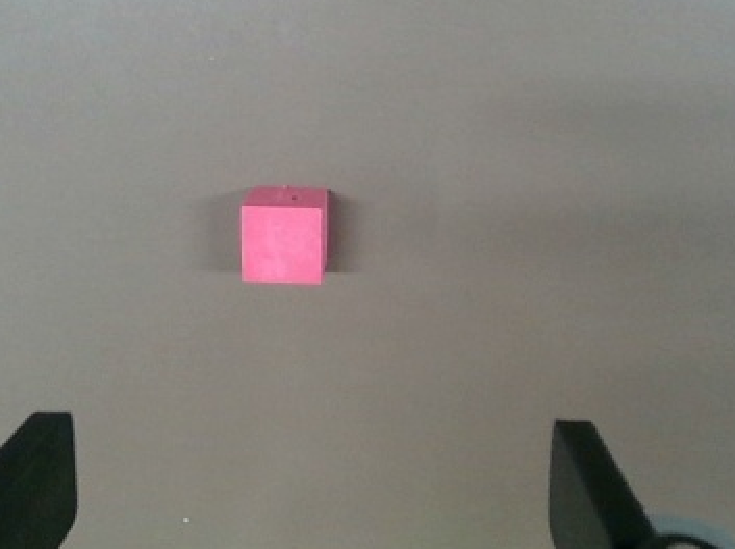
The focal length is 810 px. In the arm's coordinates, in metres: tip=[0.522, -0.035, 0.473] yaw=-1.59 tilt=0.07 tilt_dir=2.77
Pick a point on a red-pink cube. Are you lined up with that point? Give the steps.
Red-pink cube: pixel (282, 215)
Spot straight below the gripper: (366, 147)
Gap right in the picture ≈ -0.061 m
Gap up in the picture ≈ -0.041 m
Picture right, in the arm's axes = (cos(yaw), sin(yaw)) = (cos(-1.59), sin(-1.59)) = (-0.019, -1.000)
Picture up, in the arm's axes = (-sin(yaw), cos(yaw)) = (1.000, -0.019)
Move = gap right · picture right + gap up · picture up = -0.061 · (-0.019, -1.000) + (-0.041) · (1.000, -0.019) = (-0.040, 0.062) m
New position = tip + move = (0.522, -0.035) + (-0.040, 0.062) = (0.482, 0.027) m
Length of the move = √((-0.040)² + 0.062²) = 0.074 m
Lined up (within 0.02 m)? 0.074 ≥ 0.02, so no
